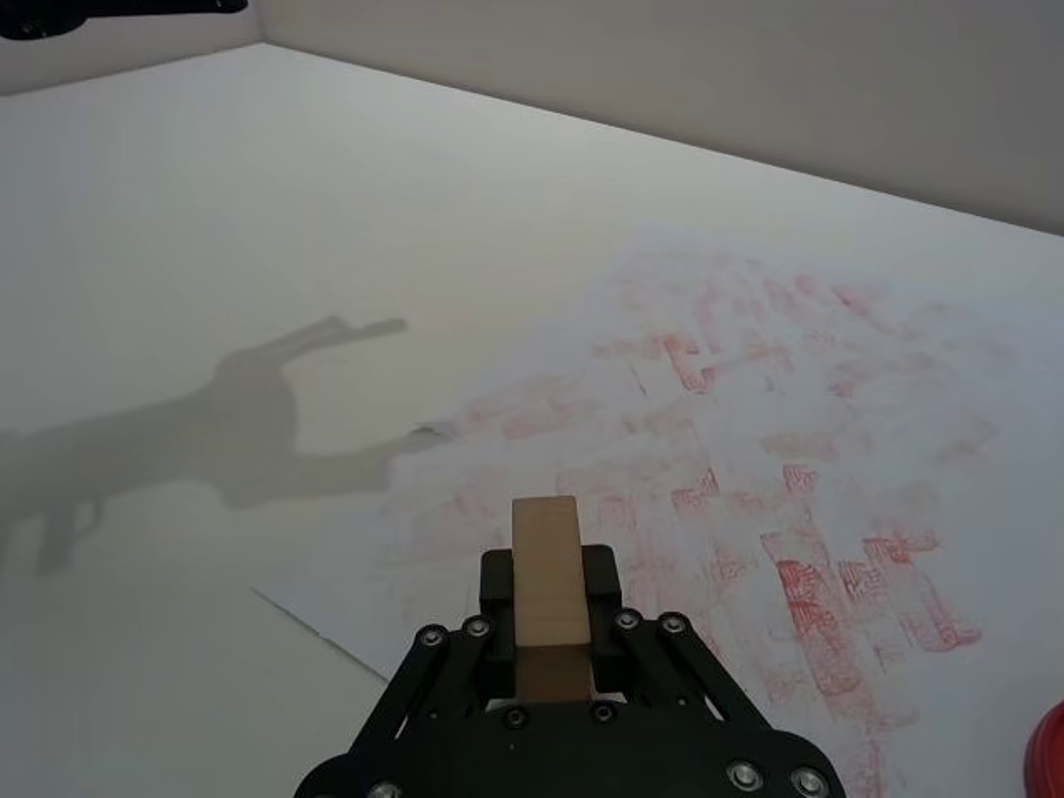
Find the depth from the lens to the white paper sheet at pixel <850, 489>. Relative to the camera, the white paper sheet at pixel <850, 489> sits at a depth of 23.0 cm.
